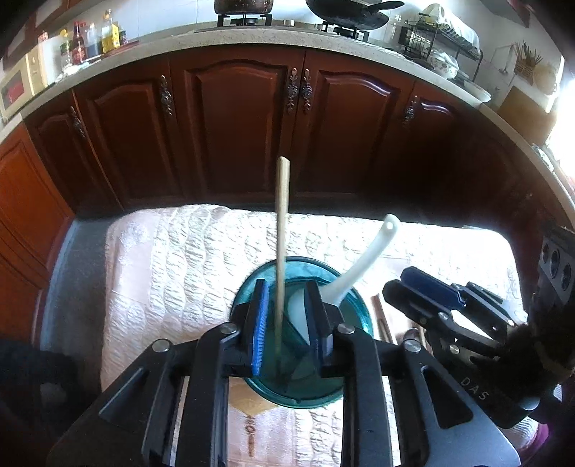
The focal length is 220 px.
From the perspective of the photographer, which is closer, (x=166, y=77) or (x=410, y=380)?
(x=410, y=380)

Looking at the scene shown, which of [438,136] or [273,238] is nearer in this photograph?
[273,238]

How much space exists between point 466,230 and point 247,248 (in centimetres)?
43.6

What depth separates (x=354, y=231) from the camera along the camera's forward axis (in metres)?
0.315

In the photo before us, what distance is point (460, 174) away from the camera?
2.511 feet

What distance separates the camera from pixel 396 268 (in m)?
0.320

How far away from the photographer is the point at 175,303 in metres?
0.261

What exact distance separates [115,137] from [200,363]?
0.888m

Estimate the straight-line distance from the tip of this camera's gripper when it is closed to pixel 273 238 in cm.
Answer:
17.5

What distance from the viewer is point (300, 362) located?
0.160 metres

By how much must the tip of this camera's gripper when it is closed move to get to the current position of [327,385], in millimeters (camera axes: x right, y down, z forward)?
(35, 88, 18)

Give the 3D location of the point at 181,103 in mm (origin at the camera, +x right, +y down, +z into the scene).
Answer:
(-326, -420, 556)

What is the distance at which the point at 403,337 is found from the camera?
267 mm

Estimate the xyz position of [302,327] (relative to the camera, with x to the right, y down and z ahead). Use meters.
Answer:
(0.014, 0.074, 0.167)

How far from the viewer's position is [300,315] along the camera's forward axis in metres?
0.169

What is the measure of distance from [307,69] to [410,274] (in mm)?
643

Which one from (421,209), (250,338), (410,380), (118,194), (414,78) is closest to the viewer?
(410,380)

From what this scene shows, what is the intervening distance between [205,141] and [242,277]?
602 mm

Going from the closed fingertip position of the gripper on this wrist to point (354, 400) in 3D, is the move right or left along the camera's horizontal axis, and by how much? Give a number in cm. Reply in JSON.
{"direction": "right", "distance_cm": 2.0}

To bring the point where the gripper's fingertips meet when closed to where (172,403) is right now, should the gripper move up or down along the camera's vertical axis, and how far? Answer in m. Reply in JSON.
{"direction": "down", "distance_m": 0.023}

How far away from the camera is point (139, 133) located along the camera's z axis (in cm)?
60.1

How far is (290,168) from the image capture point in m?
0.847

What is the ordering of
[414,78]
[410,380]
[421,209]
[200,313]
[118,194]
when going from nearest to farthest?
[410,380], [200,313], [414,78], [118,194], [421,209]

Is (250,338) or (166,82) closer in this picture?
(250,338)

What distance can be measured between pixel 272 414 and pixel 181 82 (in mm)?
799

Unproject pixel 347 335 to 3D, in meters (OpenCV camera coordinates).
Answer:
(0.024, 0.038, 0.076)

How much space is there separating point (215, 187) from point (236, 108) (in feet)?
1.204
